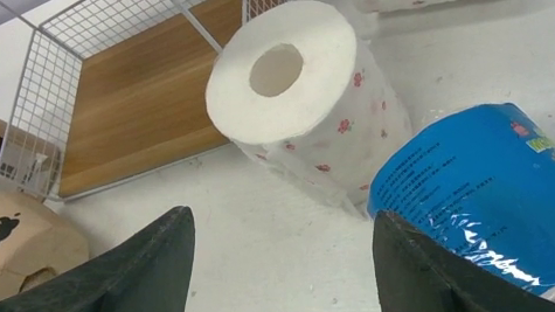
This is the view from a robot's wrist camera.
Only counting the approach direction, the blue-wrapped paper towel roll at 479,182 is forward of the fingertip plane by 6.3 centimetres.
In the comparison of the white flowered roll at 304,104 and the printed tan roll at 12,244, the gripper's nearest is the white flowered roll.
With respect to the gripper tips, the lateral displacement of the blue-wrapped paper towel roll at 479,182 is 9.2 centimetres right.
